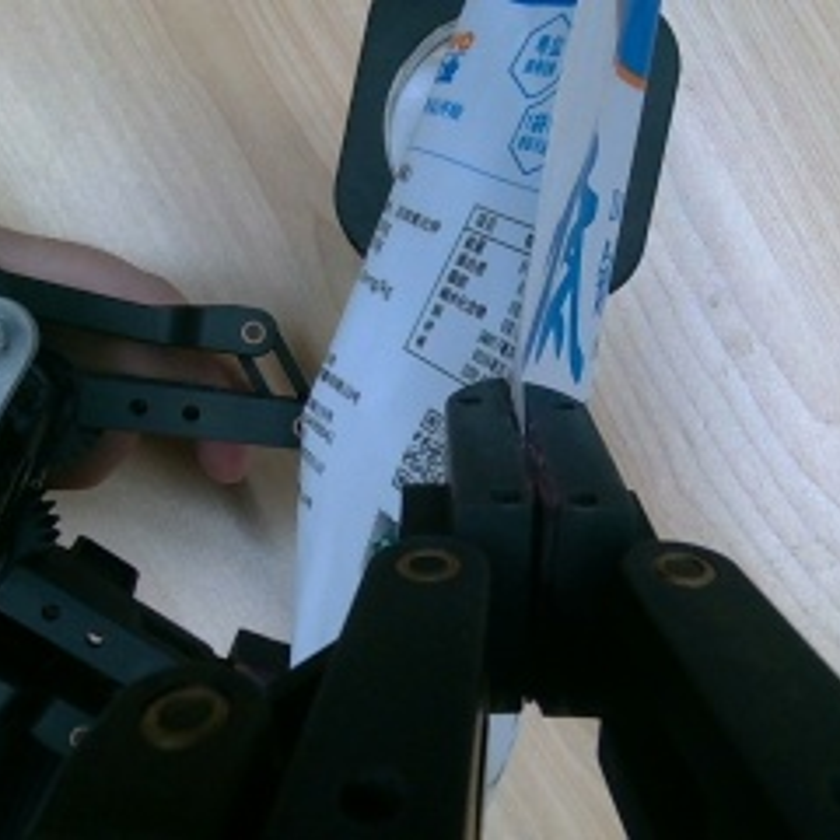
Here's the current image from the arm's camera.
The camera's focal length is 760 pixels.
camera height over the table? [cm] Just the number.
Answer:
25.8
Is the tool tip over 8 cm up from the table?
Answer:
Yes.
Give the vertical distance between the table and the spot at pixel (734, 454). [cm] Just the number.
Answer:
0.0
